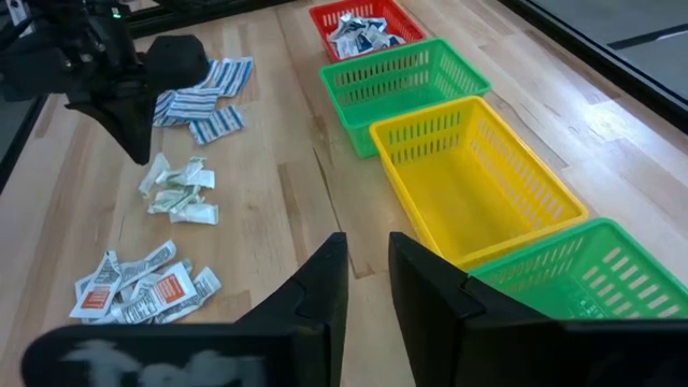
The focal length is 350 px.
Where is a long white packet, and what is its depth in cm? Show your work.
Position in the image: (137, 269)
Endpoints: (122, 275), (175, 247)
Size in the image = sqrt((175 - 122)^2 + (275 - 247)^2) = 60 px
Actual size: about 5.2 cm
Depth = focal length * actual size / size in the image = 350 * 5.2 / 60 = 30.3 cm
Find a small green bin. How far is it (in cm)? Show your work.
Position in the image: (412, 76)
Endpoints: (339, 115), (460, 57)
Size in the image = sqrt((460 - 339)^2 + (115 - 57)^2) = 134 px
Actual size: about 14.9 cm
Depth = focal length * actual size / size in the image = 350 * 14.9 / 134 = 38.9 cm
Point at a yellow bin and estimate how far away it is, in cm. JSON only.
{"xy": [486, 199], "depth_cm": 32.2}
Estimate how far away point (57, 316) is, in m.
0.297
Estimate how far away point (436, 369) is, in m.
0.070
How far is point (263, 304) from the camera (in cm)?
6.3
